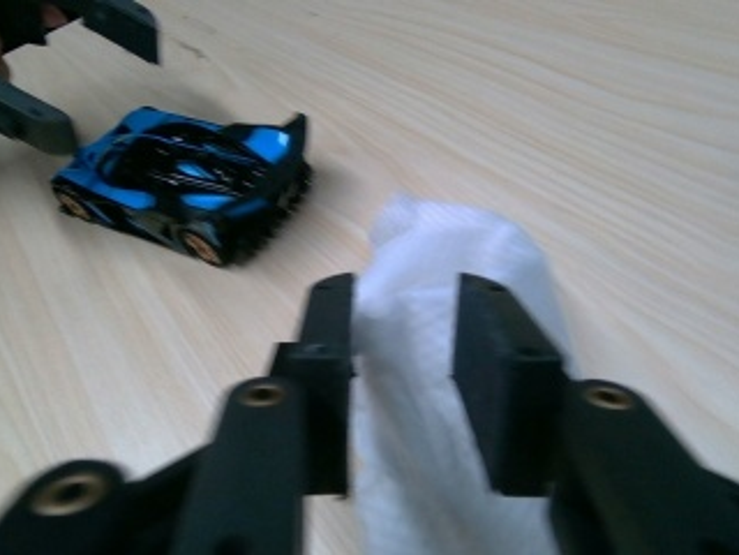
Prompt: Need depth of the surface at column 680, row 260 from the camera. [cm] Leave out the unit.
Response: 17.4

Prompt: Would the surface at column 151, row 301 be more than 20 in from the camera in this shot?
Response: No

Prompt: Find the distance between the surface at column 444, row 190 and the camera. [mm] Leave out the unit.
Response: 217

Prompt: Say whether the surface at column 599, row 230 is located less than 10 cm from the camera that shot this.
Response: No

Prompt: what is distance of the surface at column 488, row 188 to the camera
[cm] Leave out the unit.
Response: 21.2

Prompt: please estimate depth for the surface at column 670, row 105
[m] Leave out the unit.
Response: 0.223

